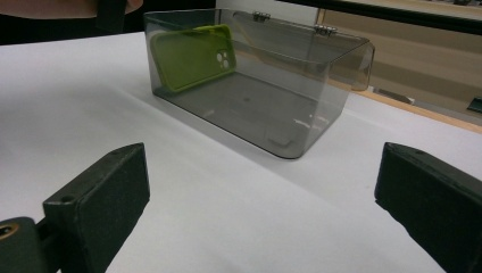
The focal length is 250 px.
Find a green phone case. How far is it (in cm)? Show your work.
Location: (193, 52)
Edges: (188, 30), (199, 83)
Span in the image = √((199 − 188)² + (83 − 30)²) = 54 px
Real span ≈ 5.4 cm
Distance from the camera = focal length × real span ÷ span in the image = 250 × 5.4 ÷ 54 = 25.0 cm
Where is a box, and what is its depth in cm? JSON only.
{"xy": [254, 71], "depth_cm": 22.2}
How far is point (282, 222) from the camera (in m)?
0.183
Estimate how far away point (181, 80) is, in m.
0.286
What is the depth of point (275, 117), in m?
0.231
